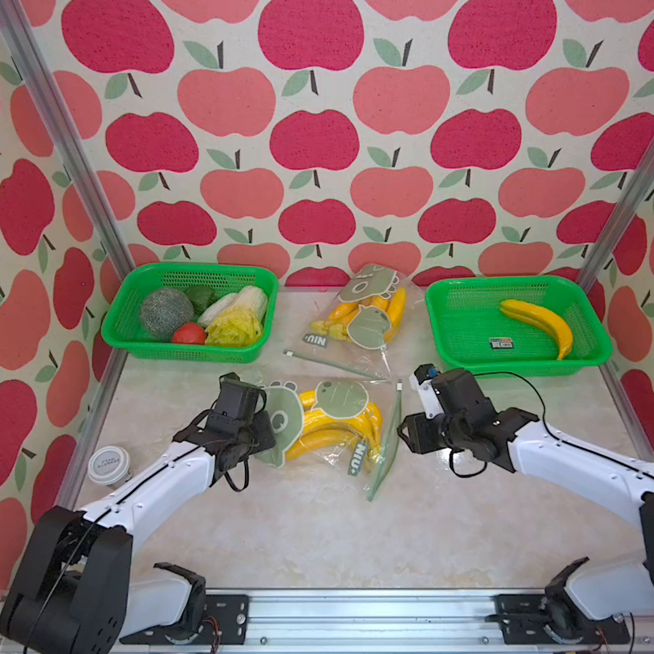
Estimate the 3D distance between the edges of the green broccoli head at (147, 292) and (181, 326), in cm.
10.4
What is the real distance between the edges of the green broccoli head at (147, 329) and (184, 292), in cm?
11.4
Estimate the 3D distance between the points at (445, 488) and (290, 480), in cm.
29.8
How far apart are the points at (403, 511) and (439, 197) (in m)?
0.69
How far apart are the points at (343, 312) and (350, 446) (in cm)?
36.0
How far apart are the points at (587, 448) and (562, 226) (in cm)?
74.9
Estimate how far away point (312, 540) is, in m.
0.84
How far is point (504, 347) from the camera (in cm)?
110.9
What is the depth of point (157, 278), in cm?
117.5
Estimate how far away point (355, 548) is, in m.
0.83
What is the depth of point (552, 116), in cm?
93.2
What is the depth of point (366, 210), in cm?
110.8
